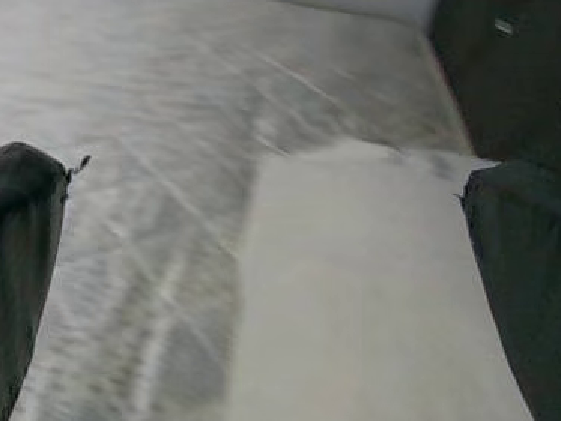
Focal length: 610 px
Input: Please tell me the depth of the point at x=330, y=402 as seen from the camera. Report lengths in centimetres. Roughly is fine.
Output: Close to 38 centimetres.
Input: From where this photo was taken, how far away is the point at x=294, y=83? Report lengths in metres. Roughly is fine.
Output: 0.99 metres, roughly.
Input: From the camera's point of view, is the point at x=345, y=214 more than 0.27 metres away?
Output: Yep
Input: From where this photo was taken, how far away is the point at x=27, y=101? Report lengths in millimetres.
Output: 798 millimetres or so.
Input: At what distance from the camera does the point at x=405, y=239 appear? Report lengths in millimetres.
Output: Close to 484 millimetres.
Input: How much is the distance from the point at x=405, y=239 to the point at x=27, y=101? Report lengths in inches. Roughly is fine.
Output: Approximately 22 inches.
